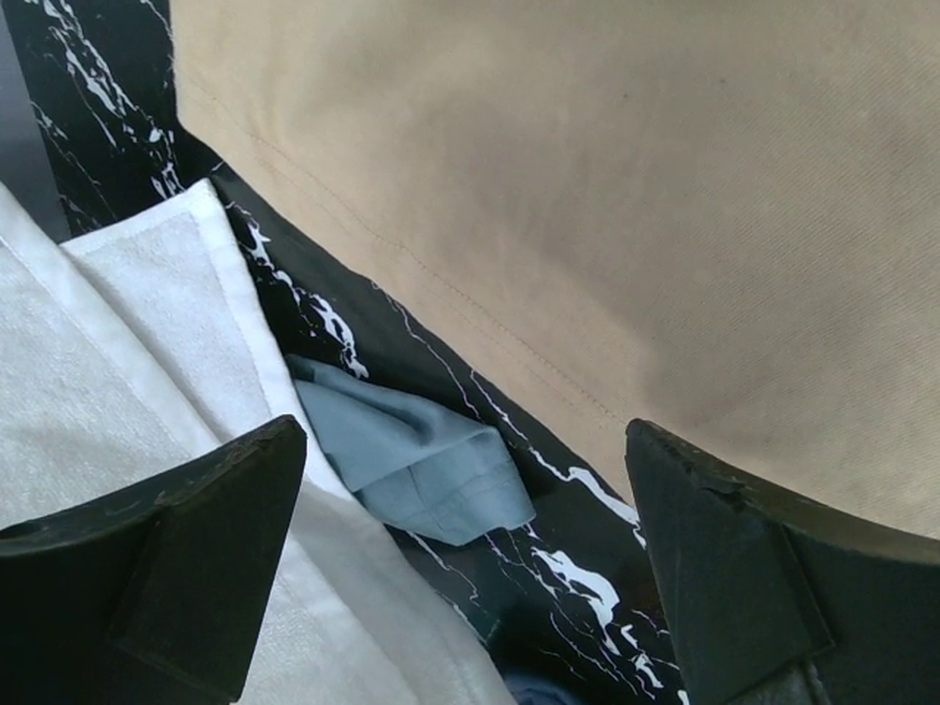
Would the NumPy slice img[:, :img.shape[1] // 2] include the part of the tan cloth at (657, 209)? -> no
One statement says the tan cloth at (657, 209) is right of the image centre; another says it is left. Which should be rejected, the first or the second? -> the second
